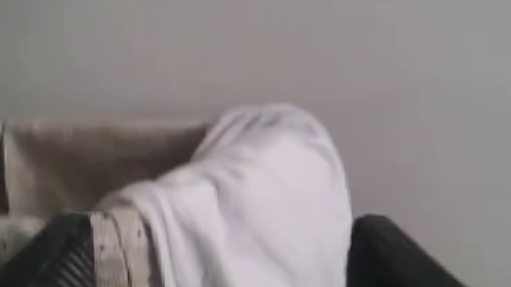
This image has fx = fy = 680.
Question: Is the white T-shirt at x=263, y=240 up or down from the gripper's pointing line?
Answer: Down.

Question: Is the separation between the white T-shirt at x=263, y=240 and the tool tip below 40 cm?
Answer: Yes.

